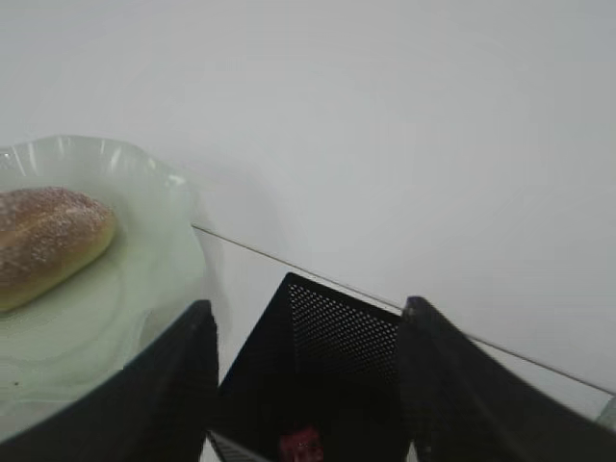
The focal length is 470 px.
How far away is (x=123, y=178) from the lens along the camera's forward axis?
36.2cm

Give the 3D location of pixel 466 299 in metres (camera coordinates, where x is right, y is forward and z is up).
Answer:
(0.107, 0.324, -0.060)

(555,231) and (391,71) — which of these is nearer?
(555,231)

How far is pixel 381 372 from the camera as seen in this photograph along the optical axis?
241 mm

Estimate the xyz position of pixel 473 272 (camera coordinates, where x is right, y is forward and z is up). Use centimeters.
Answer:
(11.7, 33.9, -4.3)

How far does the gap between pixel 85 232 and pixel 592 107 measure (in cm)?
45.9

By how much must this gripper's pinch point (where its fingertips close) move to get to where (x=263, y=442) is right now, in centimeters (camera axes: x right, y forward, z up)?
(-2.3, 12.5, -9.4)

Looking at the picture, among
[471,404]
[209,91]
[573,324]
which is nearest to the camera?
[471,404]

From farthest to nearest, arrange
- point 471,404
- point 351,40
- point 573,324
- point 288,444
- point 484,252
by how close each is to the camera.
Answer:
point 351,40 > point 484,252 > point 573,324 > point 288,444 > point 471,404

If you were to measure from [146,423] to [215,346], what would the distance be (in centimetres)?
4.4

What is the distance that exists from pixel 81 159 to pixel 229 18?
0.310 meters

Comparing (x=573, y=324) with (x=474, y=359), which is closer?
(x=474, y=359)

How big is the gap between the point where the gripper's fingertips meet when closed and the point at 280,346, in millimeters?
120

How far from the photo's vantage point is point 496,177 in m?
0.400

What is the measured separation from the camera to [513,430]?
6.5cm

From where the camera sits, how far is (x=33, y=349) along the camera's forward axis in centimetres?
30.8

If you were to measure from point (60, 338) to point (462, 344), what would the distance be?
11.74 inches

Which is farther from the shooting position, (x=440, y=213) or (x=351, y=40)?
(x=351, y=40)

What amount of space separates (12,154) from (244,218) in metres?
0.179

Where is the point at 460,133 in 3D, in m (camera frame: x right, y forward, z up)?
(0.140, 0.439, 0.073)

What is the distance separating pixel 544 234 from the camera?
360mm

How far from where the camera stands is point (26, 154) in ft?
1.177

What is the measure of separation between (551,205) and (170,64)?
40.6 centimetres

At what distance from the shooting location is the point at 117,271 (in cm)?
34.6

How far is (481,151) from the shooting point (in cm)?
42.2

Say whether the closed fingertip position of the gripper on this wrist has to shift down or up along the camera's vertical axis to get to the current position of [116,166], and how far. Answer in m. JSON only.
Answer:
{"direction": "up", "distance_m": 0.060}

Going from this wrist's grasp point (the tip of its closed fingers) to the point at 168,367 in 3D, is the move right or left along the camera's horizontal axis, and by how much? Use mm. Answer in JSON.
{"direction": "left", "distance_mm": 24}
